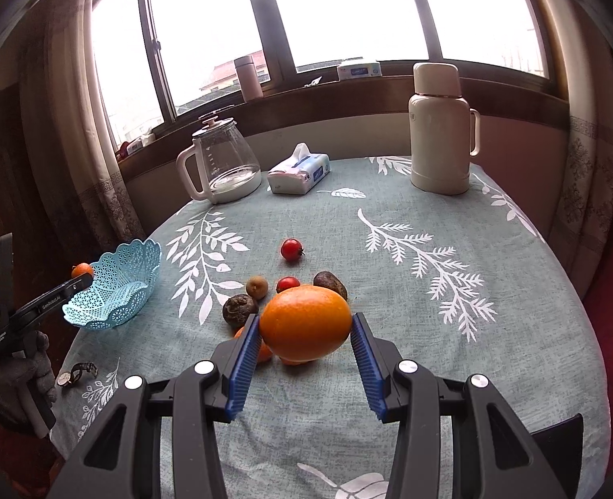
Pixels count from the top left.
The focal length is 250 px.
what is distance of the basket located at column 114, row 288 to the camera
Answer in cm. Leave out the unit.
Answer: 36.2
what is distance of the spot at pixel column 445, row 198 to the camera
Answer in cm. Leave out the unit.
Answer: 38.4
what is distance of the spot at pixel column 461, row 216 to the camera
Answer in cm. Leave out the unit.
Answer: 33.3
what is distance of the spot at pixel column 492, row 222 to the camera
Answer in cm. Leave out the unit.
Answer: 30.2
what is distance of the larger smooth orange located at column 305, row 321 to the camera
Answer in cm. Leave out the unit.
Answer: 10.3
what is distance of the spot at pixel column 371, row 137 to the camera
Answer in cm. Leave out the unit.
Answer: 66.4
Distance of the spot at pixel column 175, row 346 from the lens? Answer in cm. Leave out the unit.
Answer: 25.1
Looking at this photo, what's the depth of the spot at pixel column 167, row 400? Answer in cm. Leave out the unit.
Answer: 5.9
